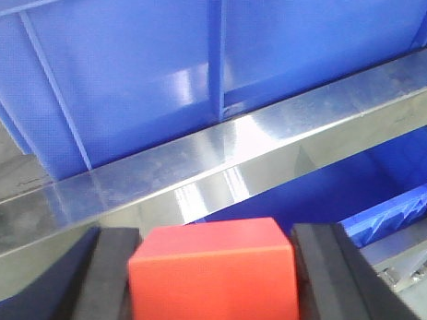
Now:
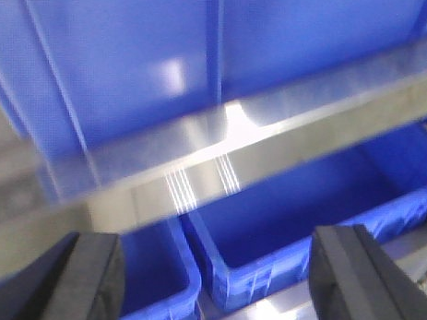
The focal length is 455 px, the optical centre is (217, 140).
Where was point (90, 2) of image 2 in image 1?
[92, 28]
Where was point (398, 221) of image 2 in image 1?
[398, 216]
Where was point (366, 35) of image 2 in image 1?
[368, 45]
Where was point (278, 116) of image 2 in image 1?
[279, 132]
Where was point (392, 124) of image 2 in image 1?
[394, 132]
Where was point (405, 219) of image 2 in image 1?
[404, 214]
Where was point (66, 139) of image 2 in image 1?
[70, 158]
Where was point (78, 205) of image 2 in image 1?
[87, 223]
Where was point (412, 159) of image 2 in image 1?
[412, 154]
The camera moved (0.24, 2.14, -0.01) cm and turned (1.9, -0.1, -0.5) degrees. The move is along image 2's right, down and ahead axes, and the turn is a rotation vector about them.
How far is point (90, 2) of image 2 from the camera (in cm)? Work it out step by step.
Match in image 1: (92, 28)
Lens distortion: small
Corrected for the turn = (92, 28) rotated by (-1.9, 0.1, 0.5) degrees = (95, 43)
Shift in y = 43 − 2 = 41 px
Pixels from centre = 43 − 140 = -97 px
Depth = (focal length × move down − pixels from centre × move ahead) / shift = (455 × 2.14 − (-97) × (-0.01)) / 41 = (973.7 − 0.97) / 41 = 972.73 / 41 = 23.7 cm
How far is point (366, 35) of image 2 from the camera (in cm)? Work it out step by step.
Match in image 1: (368, 45)
Lens distortion: small
Corrected for the turn = (368, 45) rotated by (-1.9, 0.1, 0.5) degrees = (369, 62)
Shift in y = 62 − 35 = 27 px
Pixels from centre = 62 − 140 = -78 px
Depth = (focal length × move down − pixels from centre × move ahead) / shift = (455 × 2.14 − (-78) × (-0.01)) / 27 = (973.7 − 0.78) / 27 = 972.92 / 27 = 36.0 cm
